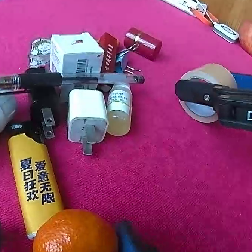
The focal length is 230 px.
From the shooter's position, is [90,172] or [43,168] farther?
[90,172]

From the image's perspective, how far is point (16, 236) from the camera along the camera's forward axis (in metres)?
0.103

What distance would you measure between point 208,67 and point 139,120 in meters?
0.089

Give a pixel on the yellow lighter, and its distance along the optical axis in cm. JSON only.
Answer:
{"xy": [37, 186], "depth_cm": 11.6}

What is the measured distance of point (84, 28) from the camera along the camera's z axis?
0.999ft

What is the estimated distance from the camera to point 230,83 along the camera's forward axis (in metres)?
0.210

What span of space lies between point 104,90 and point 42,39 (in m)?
0.098

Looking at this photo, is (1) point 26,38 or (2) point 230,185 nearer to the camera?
(2) point 230,185

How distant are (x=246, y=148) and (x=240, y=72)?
21.1cm

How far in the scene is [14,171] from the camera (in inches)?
4.82

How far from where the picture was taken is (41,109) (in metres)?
0.145

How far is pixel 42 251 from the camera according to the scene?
0.083 metres

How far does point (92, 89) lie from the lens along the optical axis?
17.7 centimetres

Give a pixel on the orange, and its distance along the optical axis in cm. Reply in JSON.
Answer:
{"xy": [75, 250], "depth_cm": 8.4}

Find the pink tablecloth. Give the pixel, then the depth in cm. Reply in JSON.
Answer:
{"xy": [173, 193], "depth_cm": 15.6}

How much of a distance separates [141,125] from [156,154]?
29mm

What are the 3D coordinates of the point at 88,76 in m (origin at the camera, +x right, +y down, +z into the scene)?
(-0.027, -0.038, 0.172)

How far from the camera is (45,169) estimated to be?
0.125m

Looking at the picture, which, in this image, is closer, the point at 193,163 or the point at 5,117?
the point at 5,117

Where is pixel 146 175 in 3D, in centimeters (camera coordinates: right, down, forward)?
(1.5, 3.4, 15.9)
